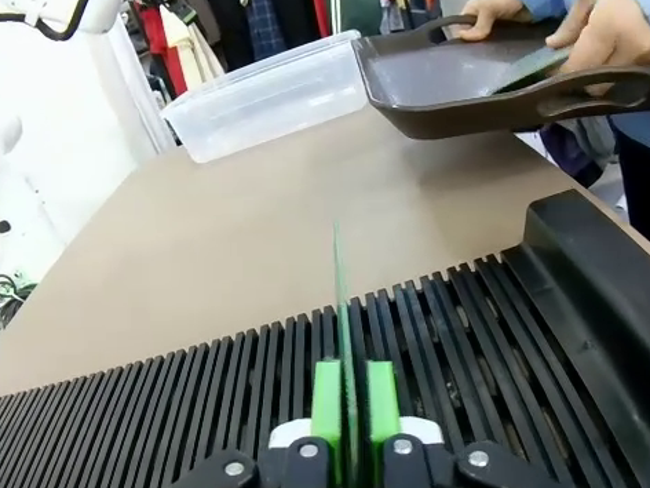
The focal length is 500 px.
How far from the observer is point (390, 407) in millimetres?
119

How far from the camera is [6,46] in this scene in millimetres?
1643

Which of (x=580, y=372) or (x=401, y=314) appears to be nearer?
(x=580, y=372)

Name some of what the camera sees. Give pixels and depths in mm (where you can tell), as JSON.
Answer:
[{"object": "rack", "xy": [529, 338], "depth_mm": 204}, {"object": "thin PCB", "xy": [344, 335]}]

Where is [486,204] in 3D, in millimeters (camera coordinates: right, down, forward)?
(120, -30, 356)

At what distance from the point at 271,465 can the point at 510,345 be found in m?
0.143

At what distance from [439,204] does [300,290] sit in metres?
0.131

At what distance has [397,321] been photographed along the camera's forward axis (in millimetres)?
251

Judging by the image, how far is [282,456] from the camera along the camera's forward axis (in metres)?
0.102

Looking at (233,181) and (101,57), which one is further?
(101,57)

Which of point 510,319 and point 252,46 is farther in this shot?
point 252,46

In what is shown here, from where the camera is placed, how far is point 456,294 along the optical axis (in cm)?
25.1

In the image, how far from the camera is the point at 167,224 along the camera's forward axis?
0.575 meters

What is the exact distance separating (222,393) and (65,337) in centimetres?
24.4

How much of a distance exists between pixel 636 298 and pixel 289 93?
607mm

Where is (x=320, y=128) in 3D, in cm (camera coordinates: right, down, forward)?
(-0.8, -16.8, 71.2)

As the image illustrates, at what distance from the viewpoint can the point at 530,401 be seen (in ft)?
0.569

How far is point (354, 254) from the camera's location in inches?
14.13
